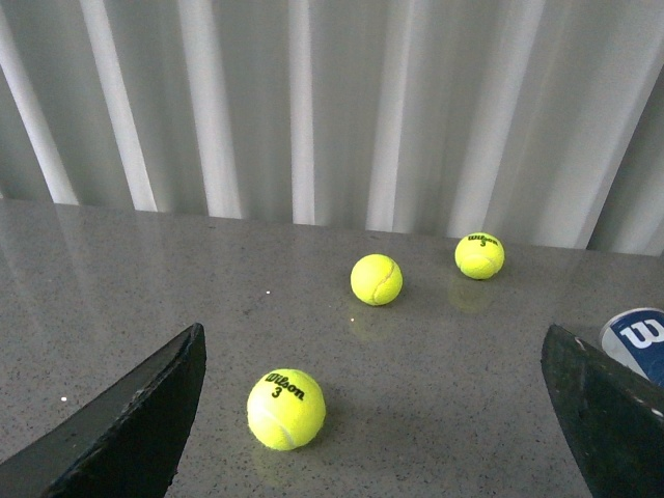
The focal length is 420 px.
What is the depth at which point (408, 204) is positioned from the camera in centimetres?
69.4

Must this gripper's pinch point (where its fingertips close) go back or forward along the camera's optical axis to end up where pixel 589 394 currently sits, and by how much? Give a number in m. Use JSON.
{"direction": "back", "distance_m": 0.019}

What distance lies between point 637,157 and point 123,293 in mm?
777

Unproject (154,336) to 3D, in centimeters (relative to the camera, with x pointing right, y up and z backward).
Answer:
(-20.6, -9.4, -47.9)

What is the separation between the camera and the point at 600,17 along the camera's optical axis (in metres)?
0.54

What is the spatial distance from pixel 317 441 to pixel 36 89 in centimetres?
70.7

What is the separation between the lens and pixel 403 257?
0.66 m

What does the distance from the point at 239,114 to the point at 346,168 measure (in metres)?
0.19

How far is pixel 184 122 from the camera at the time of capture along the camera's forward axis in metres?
0.68

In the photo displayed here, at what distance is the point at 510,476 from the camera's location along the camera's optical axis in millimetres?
351

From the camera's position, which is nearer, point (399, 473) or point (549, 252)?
point (399, 473)

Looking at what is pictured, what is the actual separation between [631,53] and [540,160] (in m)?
0.17

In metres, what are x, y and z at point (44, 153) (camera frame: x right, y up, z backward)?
(-0.512, 0.182, -0.731)

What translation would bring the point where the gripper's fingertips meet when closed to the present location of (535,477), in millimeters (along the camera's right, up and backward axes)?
(166, -169, -249)

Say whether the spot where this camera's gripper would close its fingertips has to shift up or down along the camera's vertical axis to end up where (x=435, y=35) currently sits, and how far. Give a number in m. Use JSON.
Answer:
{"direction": "up", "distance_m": 0.319}

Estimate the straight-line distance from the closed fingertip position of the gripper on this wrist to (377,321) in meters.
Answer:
0.43

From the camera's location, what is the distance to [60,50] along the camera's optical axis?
2.101 feet

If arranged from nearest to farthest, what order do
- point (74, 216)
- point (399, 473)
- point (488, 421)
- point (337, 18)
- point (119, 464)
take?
point (119, 464)
point (399, 473)
point (488, 421)
point (337, 18)
point (74, 216)

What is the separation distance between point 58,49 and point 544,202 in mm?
814

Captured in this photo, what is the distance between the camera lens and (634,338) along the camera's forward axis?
1.195 ft

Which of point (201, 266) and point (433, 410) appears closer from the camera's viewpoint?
point (433, 410)

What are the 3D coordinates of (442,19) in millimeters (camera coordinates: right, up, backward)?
(148, 315, -548)

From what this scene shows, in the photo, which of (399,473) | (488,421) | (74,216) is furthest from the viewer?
(74,216)

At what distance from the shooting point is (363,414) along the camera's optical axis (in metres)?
0.40

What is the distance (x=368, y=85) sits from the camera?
0.61m

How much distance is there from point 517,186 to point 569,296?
192 mm

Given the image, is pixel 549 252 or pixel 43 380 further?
pixel 549 252
